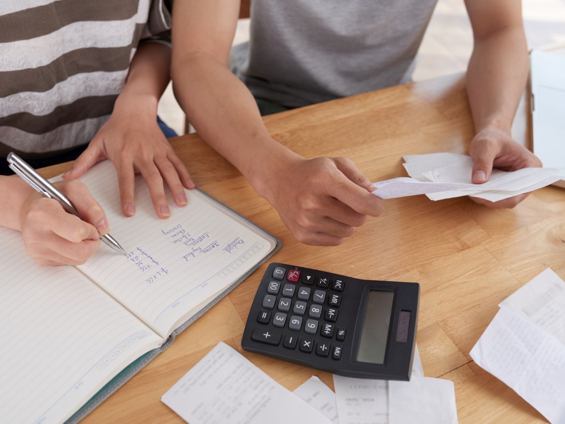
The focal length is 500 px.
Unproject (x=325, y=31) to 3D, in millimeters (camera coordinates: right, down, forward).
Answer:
(87, -370, 1020)

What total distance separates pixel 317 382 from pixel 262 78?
2.66ft

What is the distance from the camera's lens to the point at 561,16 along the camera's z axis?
8.86 feet

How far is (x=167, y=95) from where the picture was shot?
2210mm

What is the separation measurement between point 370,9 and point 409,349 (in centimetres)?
75

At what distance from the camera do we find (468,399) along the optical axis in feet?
1.62

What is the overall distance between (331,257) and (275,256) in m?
0.07

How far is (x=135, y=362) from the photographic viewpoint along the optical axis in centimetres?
50

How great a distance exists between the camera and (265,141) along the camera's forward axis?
70 centimetres

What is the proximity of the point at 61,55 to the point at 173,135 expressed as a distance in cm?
27

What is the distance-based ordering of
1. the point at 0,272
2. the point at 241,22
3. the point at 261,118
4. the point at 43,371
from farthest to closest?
the point at 241,22
the point at 261,118
the point at 0,272
the point at 43,371

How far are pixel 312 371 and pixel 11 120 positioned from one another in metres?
0.64

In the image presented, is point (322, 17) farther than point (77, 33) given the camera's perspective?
Yes

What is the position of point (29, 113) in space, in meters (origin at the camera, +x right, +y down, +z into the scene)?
(-0.42, -0.16, 0.81)

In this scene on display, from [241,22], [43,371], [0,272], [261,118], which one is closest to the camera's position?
[43,371]

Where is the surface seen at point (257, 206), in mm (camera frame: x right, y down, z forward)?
(-36, -8, 697)

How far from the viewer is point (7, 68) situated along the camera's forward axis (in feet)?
2.43

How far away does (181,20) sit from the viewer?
0.85 meters

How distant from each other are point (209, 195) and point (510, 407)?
45 cm

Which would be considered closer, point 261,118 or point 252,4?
point 261,118

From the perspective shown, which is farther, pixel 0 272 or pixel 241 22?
pixel 241 22

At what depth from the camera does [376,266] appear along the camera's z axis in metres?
0.62

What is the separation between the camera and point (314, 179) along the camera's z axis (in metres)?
0.60
